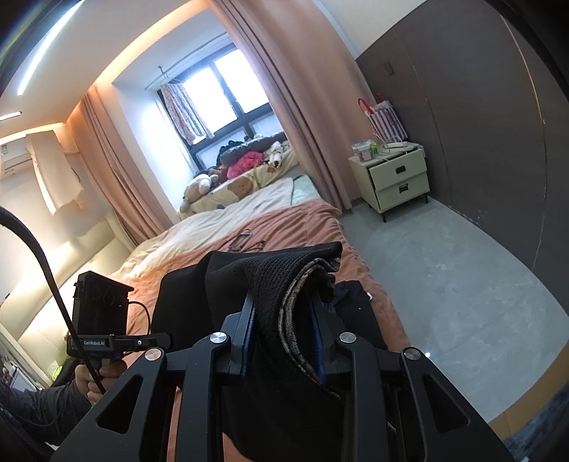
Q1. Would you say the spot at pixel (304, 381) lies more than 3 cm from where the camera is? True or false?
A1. True.

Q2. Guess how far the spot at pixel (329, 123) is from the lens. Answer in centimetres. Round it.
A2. 144 cm.

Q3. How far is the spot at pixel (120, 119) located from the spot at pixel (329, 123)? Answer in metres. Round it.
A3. 1.79 m.

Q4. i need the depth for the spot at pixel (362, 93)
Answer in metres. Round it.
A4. 1.32 m.

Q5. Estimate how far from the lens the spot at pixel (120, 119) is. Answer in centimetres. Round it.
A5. 141 cm.

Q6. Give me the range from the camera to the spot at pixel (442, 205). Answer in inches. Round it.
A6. 50 in.

